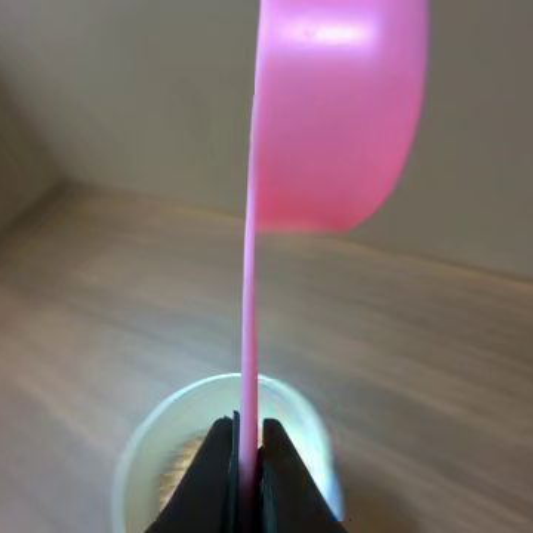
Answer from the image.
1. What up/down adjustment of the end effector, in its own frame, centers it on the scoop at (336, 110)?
59 mm up
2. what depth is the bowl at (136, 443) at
Around 400 mm
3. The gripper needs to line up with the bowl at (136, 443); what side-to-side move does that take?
96 mm left
